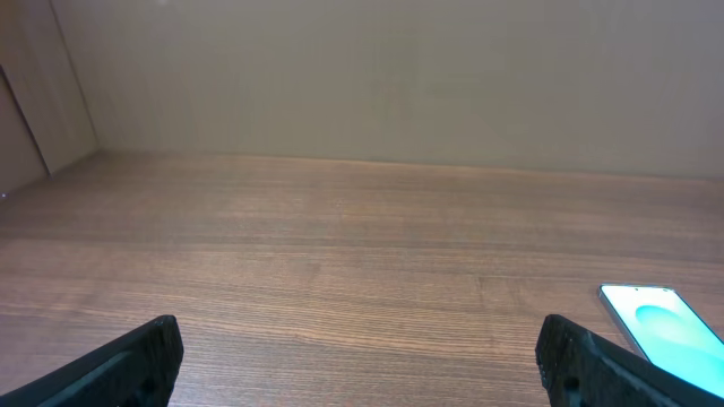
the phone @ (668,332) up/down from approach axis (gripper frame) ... down by 0.161 metres
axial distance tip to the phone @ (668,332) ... 0.158 metres
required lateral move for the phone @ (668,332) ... right
